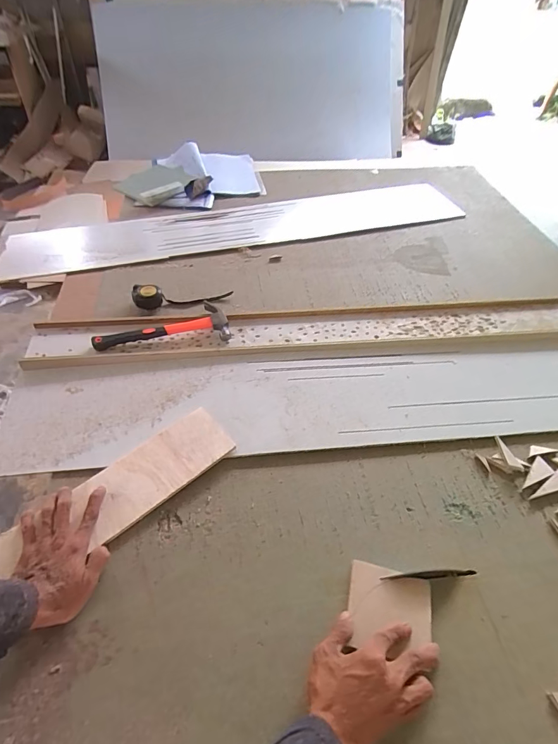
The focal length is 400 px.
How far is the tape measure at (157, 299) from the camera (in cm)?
89.8
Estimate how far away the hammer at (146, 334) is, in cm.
82.4
